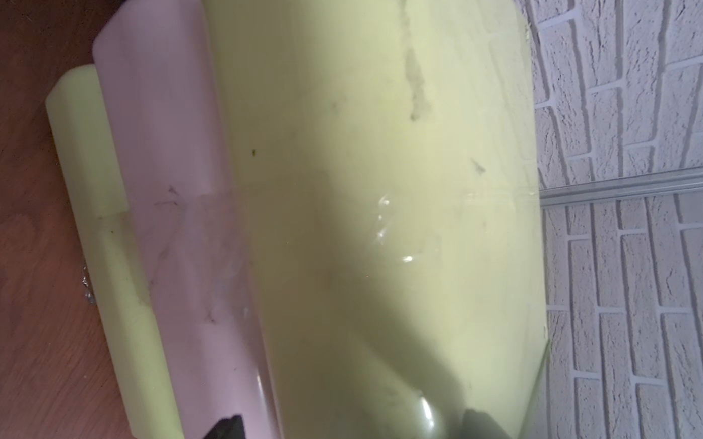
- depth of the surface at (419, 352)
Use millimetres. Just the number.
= 84
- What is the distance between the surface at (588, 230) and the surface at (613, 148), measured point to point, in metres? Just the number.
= 0.171
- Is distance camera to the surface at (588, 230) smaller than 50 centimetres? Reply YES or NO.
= NO
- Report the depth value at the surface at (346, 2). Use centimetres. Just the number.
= 7.2
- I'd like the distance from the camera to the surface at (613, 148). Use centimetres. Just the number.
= 62.0
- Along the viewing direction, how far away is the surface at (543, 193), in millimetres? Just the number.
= 763
